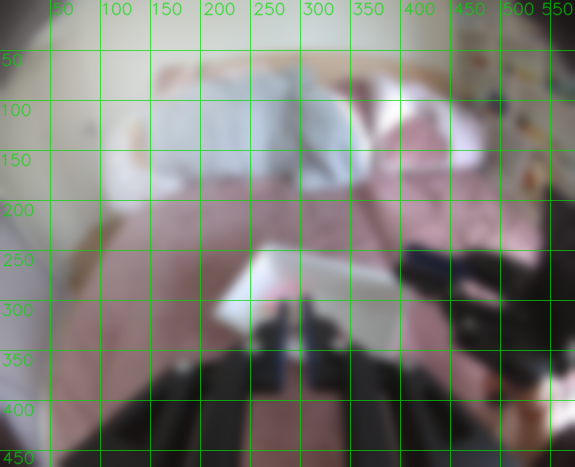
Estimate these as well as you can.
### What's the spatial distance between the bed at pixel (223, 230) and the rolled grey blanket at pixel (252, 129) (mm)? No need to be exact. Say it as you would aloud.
Three hundred eighty-eight millimetres

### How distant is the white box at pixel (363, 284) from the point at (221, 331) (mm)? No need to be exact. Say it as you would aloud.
Two hundred ninety-seven millimetres

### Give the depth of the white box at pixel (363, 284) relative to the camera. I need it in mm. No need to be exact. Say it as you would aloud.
Three hundred seventy-three millimetres

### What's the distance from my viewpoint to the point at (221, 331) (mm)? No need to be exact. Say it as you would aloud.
Four hundred twenty-one millimetres

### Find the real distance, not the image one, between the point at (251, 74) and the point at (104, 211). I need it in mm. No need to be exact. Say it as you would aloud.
One thousand nine hundred forty millimetres

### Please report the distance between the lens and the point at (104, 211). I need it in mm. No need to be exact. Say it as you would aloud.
One thousand five hundred ninety-eight millimetres

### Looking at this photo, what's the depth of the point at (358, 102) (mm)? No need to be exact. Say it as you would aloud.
Six hundred ninety-seven millimetres

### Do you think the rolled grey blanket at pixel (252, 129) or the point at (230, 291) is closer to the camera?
The point at (230, 291)

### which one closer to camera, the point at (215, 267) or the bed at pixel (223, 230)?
The point at (215, 267)

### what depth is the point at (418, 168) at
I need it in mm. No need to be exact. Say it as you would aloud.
Eight hundred seven millimetres

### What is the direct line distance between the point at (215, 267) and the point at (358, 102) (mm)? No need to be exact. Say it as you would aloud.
Seven hundred eighty-seven millimetres

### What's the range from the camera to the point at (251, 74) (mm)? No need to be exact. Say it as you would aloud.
Six hundred eighty-six millimetres

